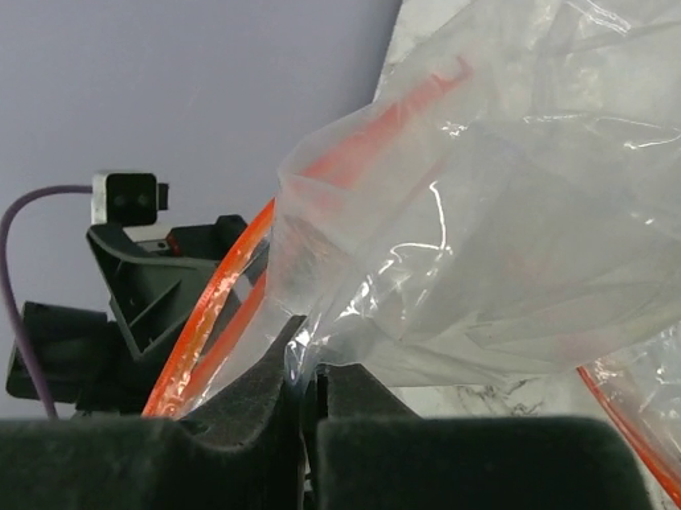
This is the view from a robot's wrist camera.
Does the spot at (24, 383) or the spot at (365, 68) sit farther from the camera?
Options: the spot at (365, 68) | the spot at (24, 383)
the spot at (365, 68)
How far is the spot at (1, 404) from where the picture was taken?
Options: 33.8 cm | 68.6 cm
68.6 cm
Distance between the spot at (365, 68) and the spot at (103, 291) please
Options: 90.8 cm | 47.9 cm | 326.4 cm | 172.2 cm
47.9 cm
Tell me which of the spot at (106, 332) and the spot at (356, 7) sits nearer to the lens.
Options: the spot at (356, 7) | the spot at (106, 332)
the spot at (106, 332)
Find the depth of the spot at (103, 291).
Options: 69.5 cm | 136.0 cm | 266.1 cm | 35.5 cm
69.5 cm
